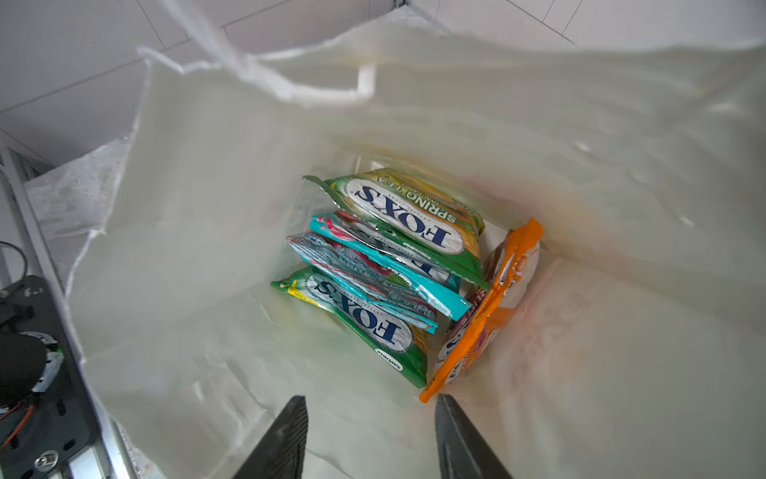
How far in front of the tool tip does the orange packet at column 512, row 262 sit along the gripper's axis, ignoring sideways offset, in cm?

10.0 cm

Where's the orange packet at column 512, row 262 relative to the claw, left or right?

Right

